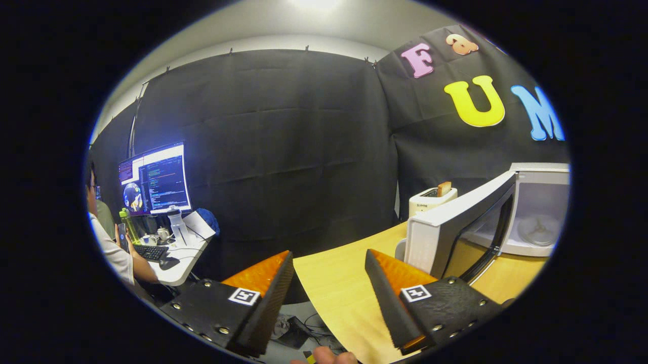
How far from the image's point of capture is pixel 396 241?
49.7 cm

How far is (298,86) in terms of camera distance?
755mm

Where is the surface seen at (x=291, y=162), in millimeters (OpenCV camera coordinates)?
(-186, -150, 810)

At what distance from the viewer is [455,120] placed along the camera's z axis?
1.993 feet

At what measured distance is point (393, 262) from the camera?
114 millimetres

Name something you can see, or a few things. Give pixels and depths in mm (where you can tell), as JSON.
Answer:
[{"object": "person", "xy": [114, 248]}, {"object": "white toaster", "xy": [430, 200], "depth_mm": 426}, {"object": "monitor", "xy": [154, 180]}, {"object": "white desk", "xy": [177, 262]}, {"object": "glass turntable", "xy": [537, 229]}, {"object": "wooden table", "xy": [345, 282], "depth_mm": 329}]

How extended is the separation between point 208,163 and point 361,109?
946 mm

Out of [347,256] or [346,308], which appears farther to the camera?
[347,256]

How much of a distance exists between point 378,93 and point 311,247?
4.127 ft

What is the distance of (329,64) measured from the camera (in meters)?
0.826

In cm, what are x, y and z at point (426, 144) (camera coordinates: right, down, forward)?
(59.4, -30.4, 84.6)

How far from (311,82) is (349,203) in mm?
878

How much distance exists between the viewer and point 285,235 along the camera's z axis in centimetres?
83.6

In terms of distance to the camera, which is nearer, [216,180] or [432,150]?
[216,180]

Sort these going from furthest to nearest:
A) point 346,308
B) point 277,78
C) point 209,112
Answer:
point 277,78 → point 209,112 → point 346,308

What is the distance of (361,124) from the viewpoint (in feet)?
3.072

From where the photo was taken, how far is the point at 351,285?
314 mm

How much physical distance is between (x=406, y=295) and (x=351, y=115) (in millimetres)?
1028
